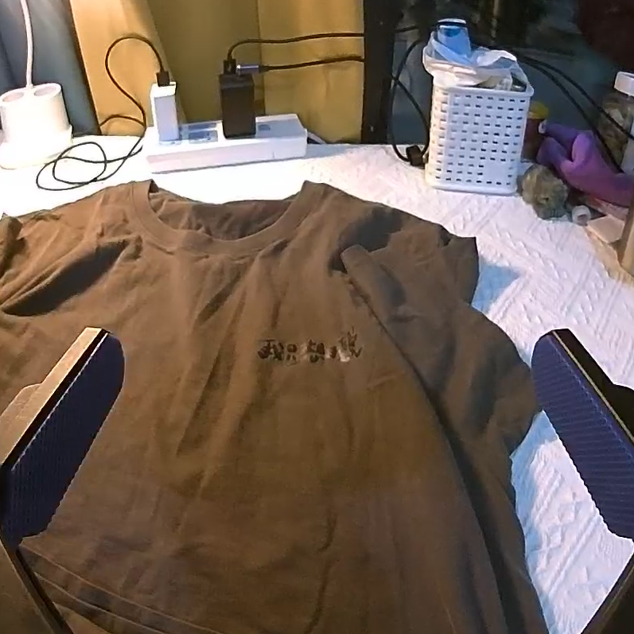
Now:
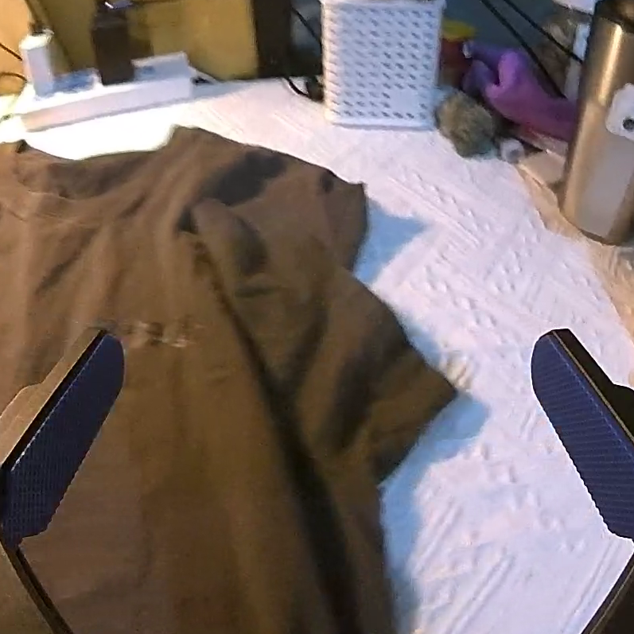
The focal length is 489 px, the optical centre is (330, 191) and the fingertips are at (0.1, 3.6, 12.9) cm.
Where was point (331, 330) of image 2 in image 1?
[461, 348]
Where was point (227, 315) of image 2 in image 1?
[386, 335]
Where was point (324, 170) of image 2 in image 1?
[438, 226]
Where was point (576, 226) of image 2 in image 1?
[633, 275]
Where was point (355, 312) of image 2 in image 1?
[478, 335]
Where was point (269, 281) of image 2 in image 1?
[410, 311]
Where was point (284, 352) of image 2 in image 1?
[429, 364]
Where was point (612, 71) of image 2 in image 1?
out of view
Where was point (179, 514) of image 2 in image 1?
[354, 490]
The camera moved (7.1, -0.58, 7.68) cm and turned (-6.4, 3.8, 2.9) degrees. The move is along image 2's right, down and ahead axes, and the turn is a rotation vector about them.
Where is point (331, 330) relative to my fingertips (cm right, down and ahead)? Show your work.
Match in image 1: (461, 348)
Lens distortion: too large to triangulate
Estimated depth ≈ 24.5 cm
Right of the camera ≈ 0.1 cm
Down from the camera ≈ 7.2 cm
Offset = (right, down, depth) - fingertips = (0.1, 7.2, 24.5) - (0.1, 3.6, 12.9) = (0.0, 3.6, 11.6) cm
If I closed now, would that point be between the fingertips? no
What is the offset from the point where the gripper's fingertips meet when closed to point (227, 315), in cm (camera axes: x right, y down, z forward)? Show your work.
Match in image 1: (386, 335)
Lens distortion: small
Corrected for the turn = (386, 335) rotated by (6.4, -3.8, -2.9) degrees = (358, 275)
Parallax in x = 358 - 227 = 131 px
Pixels from centre = 358 - 330 = 28 px
Depth = (focal length · move right - pixels from centre · move ahead) / parallax = (489 · 7.1 - 28 · 7.68) / 131 = (3471.9 - 215.04) / 131 = 3256.86 / 131 = 24.9 cm
Right of the camera ≈ -5.5 cm
Down from the camera ≈ 6.6 cm
Offset = (right, down, depth) - fingertips = (-5.5, 6.6, 24.9) - (0.1, 3.6, 12.9) = (-5.6, 3.0, 12.0) cm
If I closed now, would that point be between the fingertips? no
